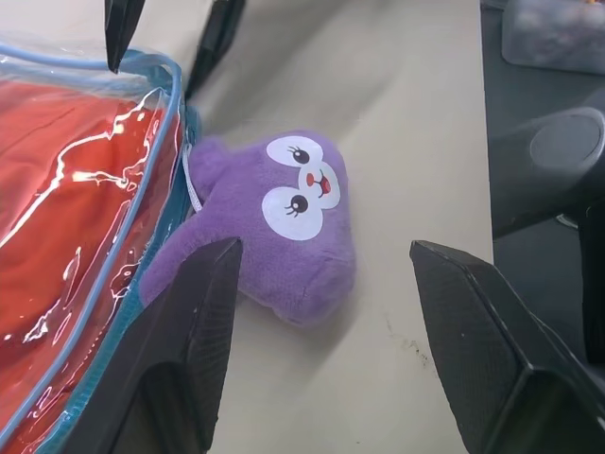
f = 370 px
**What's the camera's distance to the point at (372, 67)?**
about 0.246 m

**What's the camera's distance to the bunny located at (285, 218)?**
about 0.155 m

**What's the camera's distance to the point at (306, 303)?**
about 0.150 m

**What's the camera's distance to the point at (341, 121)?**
about 0.229 m

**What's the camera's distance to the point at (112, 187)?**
about 0.171 m

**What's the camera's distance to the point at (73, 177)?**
about 0.171 m

